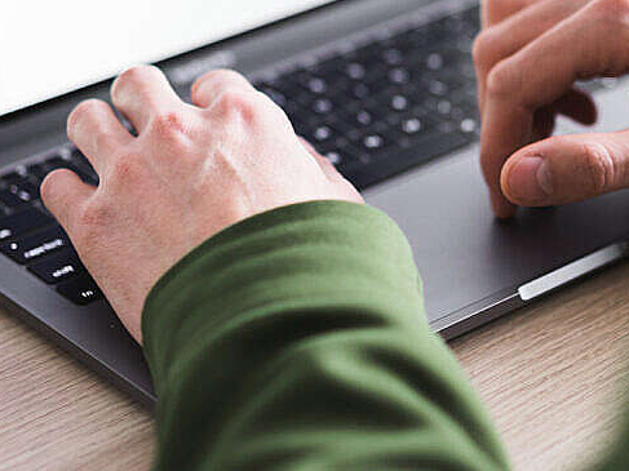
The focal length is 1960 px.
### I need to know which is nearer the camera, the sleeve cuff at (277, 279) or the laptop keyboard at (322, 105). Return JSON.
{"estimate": "sleeve cuff"}

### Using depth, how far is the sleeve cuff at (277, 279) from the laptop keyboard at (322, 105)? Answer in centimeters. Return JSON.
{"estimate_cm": 27.6}

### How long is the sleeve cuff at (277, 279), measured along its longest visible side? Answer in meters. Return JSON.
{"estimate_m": 0.089}

